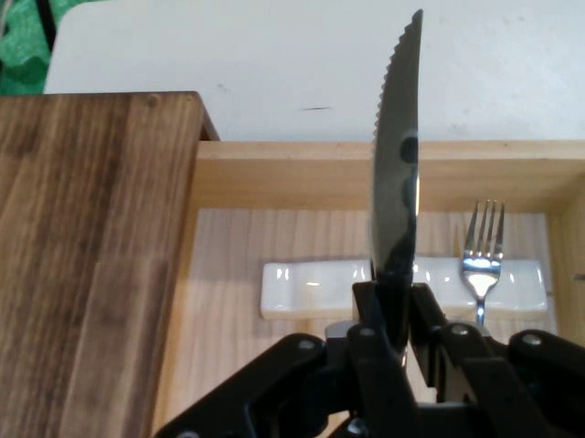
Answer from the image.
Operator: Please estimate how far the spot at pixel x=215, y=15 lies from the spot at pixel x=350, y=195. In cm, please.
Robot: I get 30.4 cm.
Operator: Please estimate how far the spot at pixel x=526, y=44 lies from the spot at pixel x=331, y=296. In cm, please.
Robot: I get 33.3 cm.
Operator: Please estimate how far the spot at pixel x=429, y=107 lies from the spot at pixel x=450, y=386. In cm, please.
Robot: I get 44.6 cm.
